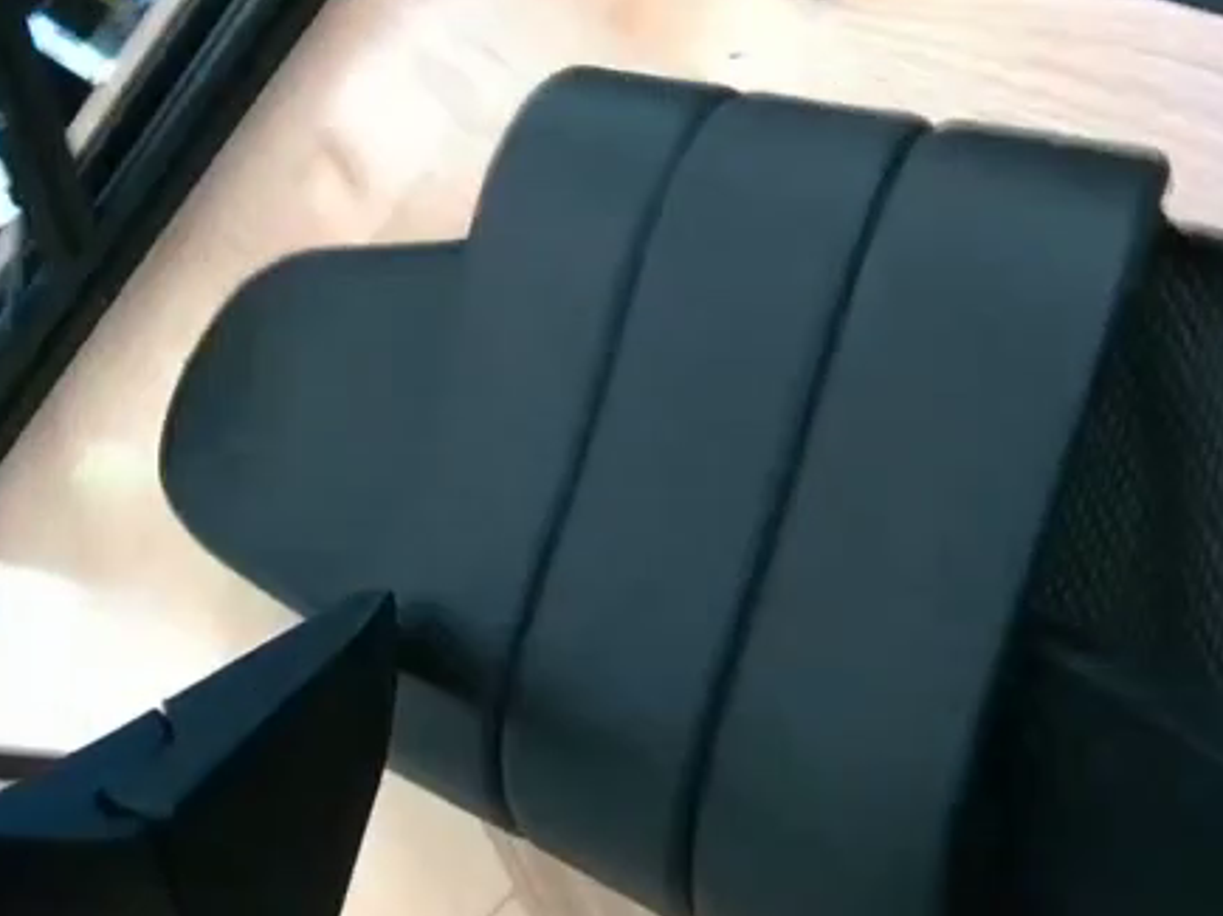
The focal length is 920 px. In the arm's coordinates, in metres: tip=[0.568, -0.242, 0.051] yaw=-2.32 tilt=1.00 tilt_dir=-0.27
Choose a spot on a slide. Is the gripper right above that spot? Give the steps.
Slide: pixel (801, 455)
Going straight down, the gripper lands at: (664, 623)
Error right in the picture: about 0.026 m
Error up in the picture: about 0.007 m
Picture right, in the arm's axes = (cos(yaw), sin(yaw)) = (cos(-2.32), sin(-2.32)) = (-0.681, -0.732)
Picture up, in the arm's axes = (-sin(yaw), cos(yaw)) = (0.732, -0.681)
Move = error right * picture right + error up * picture up = 0.026 * (-0.681, -0.732) + 0.007 * (0.732, -0.681) = (-0.013, -0.024) m
Goal = tip + move = (0.568, -0.242) + (-0.013, -0.024) = (0.555, -0.266) m
Distance to move = sqrt((-0.013)^2 + (-0.024)^2) = 0.027 m
Lined up (within 0.02 m)? 0.027 >= 0.02, so no
